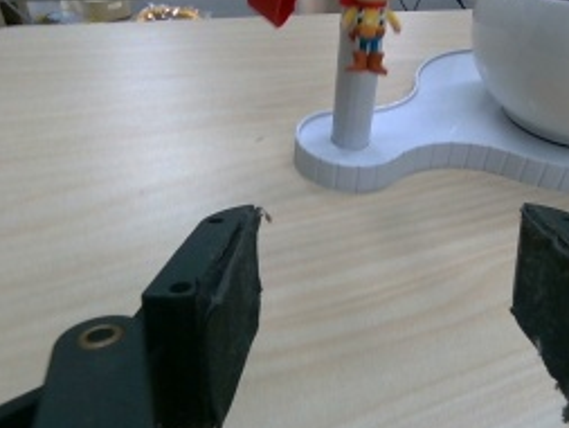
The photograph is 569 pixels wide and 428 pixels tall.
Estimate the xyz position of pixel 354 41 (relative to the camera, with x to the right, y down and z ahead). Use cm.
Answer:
(3.1, -7.6, 21.2)

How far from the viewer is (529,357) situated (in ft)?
0.54

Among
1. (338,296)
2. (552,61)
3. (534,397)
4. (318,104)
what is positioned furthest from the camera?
(318,104)

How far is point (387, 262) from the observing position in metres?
0.20

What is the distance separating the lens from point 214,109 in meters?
0.30

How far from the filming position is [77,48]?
0.36m

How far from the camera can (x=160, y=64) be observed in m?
0.35

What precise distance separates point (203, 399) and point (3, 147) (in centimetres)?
23.6

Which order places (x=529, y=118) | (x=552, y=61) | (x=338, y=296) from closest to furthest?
(x=338, y=296)
(x=552, y=61)
(x=529, y=118)

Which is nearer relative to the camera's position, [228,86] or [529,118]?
[529,118]

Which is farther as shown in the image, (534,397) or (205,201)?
(205,201)

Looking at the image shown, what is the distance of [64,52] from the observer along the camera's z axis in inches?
13.94

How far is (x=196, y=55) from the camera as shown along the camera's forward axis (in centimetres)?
36.0

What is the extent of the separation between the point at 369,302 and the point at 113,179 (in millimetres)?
137

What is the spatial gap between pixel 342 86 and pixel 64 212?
135 millimetres

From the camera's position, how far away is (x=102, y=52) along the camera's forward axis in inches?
14.04

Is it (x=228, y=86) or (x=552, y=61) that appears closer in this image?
(x=552, y=61)

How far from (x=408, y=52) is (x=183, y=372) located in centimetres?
36.0

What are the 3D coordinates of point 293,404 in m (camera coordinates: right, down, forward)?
(0.003, 0.058, 0.152)

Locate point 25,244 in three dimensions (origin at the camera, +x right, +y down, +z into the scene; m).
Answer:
(-0.101, 0.012, 0.208)

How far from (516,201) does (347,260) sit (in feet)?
0.33

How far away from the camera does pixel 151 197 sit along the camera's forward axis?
0.23 meters
